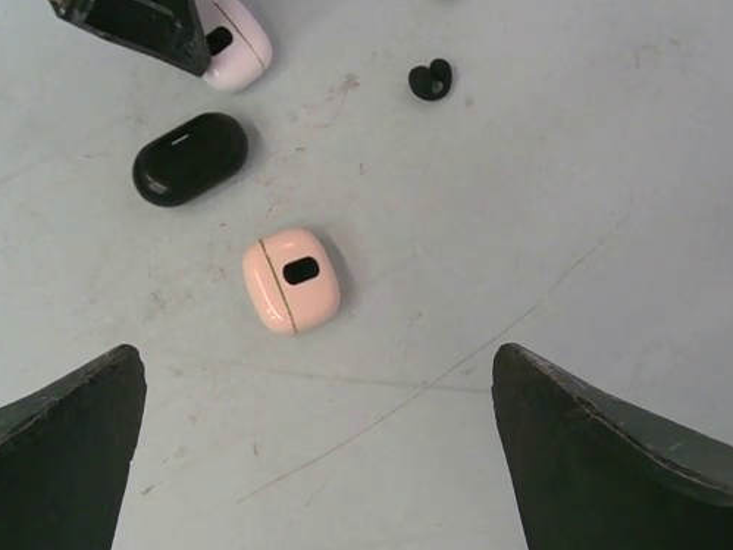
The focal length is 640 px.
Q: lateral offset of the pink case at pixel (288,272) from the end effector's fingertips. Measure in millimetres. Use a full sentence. The arm's lateral step to align the jaws with the pink case at pixel (288,272) is 14 mm left.
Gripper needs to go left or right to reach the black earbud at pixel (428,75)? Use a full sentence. Relative to my fingers, the black earbud at pixel (428,75) is on my right.
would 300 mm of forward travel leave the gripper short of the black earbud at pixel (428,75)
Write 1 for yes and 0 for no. 0
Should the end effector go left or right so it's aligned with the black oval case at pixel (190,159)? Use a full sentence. In the photo, the black oval case at pixel (190,159) is found to the left of the gripper.
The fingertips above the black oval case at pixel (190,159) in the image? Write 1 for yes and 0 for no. 0.
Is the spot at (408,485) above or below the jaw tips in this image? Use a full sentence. The spot at (408,485) appears below the jaw tips in the image.
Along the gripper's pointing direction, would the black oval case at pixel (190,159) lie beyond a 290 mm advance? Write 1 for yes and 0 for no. 0
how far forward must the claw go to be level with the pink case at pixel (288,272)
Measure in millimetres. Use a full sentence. For the fingertips to be even with the pink case at pixel (288,272), the arm must advance 127 mm.
